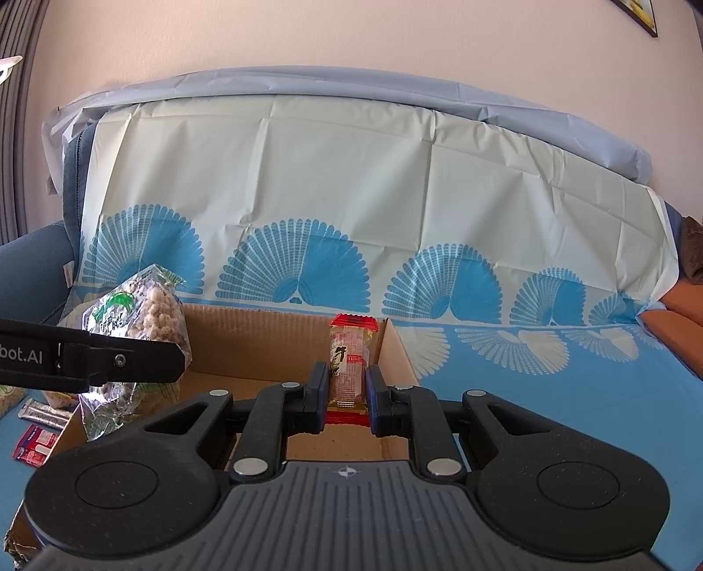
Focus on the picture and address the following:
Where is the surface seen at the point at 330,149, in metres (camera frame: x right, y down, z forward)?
(-0.030, -0.267, 0.570)

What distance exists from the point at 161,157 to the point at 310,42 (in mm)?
441

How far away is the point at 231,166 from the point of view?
1.798 feet

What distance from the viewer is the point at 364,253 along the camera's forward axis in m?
0.604

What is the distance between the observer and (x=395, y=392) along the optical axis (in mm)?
98

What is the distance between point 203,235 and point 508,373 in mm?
596

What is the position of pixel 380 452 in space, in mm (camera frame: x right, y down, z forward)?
(36, 170, 322)

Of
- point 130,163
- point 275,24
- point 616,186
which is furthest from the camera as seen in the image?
point 616,186

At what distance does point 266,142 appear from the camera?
0.552m

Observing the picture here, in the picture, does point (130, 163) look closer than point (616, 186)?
Yes

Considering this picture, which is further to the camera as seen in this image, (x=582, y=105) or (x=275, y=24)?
(x=582, y=105)

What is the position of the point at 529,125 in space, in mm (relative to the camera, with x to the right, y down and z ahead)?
(440, -407, 628)

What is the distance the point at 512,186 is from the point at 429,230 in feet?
0.761

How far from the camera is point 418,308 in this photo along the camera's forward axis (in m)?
0.632

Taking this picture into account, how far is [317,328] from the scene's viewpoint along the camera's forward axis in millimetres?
383

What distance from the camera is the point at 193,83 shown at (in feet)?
1.715

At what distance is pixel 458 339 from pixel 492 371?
103 mm

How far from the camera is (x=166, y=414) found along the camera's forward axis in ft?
0.243

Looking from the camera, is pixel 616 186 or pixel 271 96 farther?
pixel 616 186

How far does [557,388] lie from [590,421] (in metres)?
0.094

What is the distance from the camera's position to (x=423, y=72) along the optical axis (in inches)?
25.86

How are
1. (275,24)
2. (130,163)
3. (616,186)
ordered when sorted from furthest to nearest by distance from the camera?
(616,186) > (275,24) > (130,163)

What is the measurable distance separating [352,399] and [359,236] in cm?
49.3
